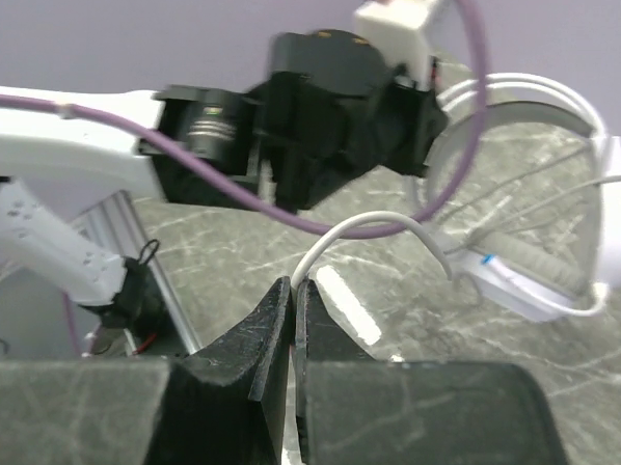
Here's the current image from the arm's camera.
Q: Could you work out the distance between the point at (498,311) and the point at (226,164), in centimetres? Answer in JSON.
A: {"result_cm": 46.5}
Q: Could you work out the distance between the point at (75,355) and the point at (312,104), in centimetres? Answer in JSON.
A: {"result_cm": 63.2}
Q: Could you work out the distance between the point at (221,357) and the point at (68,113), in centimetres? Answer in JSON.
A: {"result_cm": 26.0}
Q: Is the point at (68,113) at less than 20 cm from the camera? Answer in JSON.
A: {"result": false}
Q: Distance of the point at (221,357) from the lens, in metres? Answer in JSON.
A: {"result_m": 0.077}
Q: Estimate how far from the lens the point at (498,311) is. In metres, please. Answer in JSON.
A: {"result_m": 0.567}
